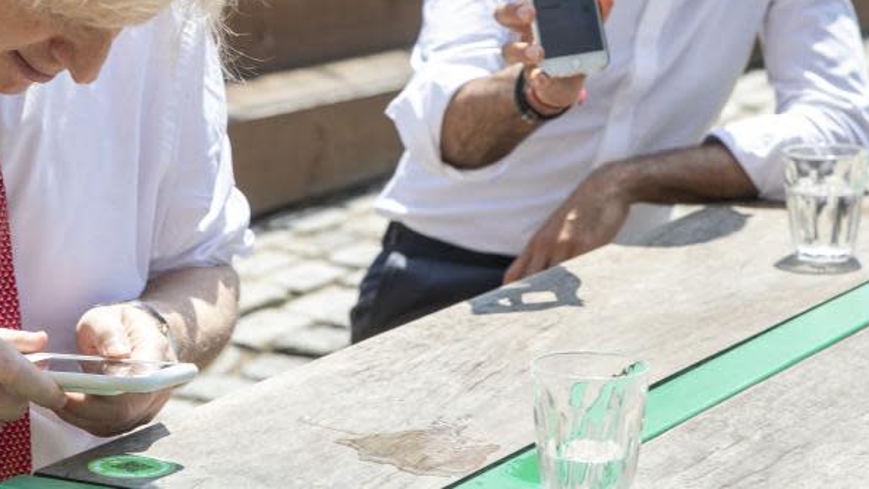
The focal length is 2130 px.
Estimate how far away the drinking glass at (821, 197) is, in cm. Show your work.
Endpoints: (826, 143), (826, 267)
Physical size ≈ 14.8 cm
Size in pixels = 267 − 143 = 124 px
Distance from the camera = focal length × physical size / size in pixels = 2130 × 14.8 / 124 = 254.2 cm
